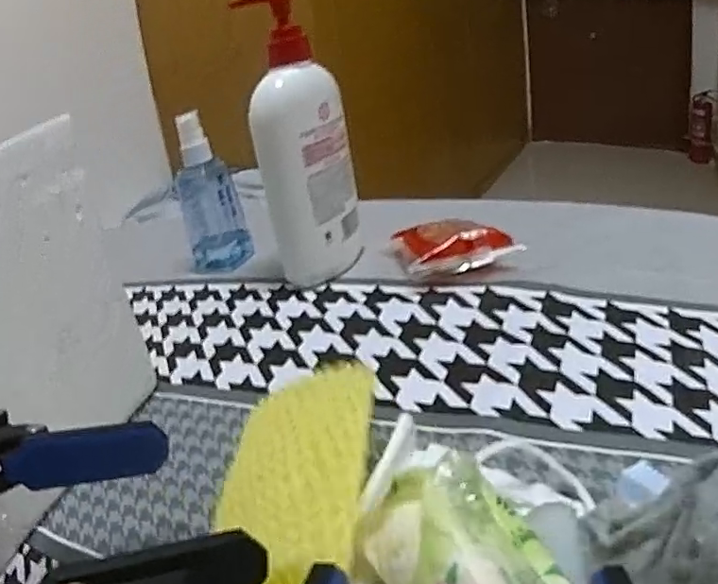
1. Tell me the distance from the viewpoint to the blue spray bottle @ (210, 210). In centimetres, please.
44.5 centimetres
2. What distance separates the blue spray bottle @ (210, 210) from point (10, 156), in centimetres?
22.6 centimetres
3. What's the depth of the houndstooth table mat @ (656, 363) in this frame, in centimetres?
25.3 centimetres
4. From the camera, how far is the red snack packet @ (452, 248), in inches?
13.9 inches
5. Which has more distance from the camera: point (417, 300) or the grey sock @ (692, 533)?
point (417, 300)
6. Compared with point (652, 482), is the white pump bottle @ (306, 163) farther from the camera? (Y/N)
Y
